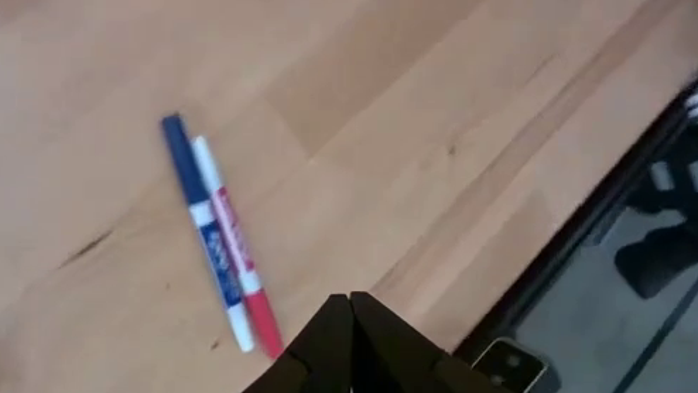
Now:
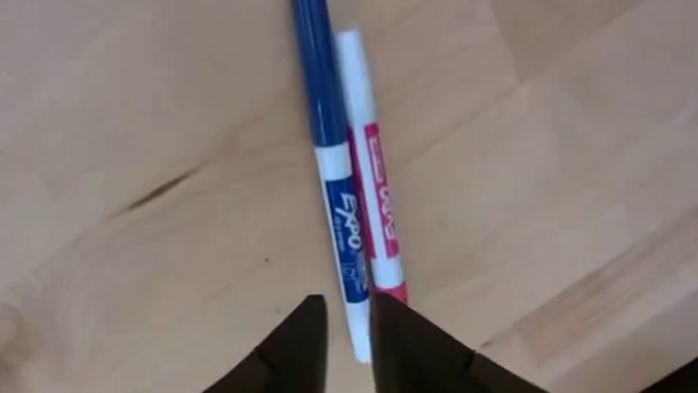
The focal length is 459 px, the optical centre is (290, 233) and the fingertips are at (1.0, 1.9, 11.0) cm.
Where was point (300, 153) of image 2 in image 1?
[179, 213]
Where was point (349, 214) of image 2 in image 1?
[217, 246]
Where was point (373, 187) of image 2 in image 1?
[230, 227]
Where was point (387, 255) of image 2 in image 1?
[247, 270]
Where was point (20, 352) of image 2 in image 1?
out of view
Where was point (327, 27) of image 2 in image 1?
[184, 137]
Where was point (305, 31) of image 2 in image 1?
[173, 140]
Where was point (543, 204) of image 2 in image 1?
[343, 227]
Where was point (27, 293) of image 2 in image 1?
out of view
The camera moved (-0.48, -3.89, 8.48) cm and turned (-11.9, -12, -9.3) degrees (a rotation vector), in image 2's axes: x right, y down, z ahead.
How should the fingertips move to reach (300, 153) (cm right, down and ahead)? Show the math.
In image 1: (179, 213)
Lens distortion: small
With the camera's turn undone = (179, 213) rotated by (11.9, 12, 9.3) degrees = (288, 107)
Shift in y = 107 − 153 = -46 px
Pixels from centre = 107 − 233 = -126 px
Depth = (focal length × move down − pixels from centre × move ahead) ÷ shift = (459 × (-3.89) − (-126) × 8.48) ÷ (-46) = (-1785.51 − (-1068.48)) ÷ (-46) = -717.03 ÷ (-46) = 15.6 cm
Right of the camera = (x − centre x) × depth ÷ focal length = (300 − 290) × 15.6 ÷ 459 = 0.3 cm
Down from the camera = (y − centre y) × depth ÷ focal length = (153 − 233) × 15.6 ÷ 459 = -2.7 cm
From the fingertips = (right, down, depth) − fingertips = (0.3, -2.7, 15.6) − (1.0, 1.9, 11.0) = (-0.7, -4.6, 4.6) cm
Between the fingers? no
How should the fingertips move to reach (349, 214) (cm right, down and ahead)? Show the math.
In image 1: (217, 246)
Lens distortion: small
With the camera's turn undone = (217, 246) rotated by (11.9, 12, 9.3) degrees = (320, 146)
Shift in y = 146 − 214 = -68 px
Pixels from centre = 146 − 233 = -87 px
Depth = (focal length × move down − pixels from centre × move ahead) ÷ shift = (459 × (-3.89) − (-87) × 8.48) ÷ (-68) = (-1785.51 − (-737.76)) ÷ (-68) = -1047.75 ÷ (-68) = 15.4 cm
Right of the camera = (x − centre x) × depth ÷ focal length = (349 − 290) × 15.4 ÷ 459 = 2.0 cm
Down from the camera = (y − centre y) × depth ÷ focal length = (214 − 233) × 15.4 ÷ 459 = -0.6 cm
From the fingertips = (right, down, depth) − fingertips = (2.0, -0.6, 15.4) − (1.0, 1.9, 11.0) = (1.0, -2.5, 4.4) cm
Between the fingers? no
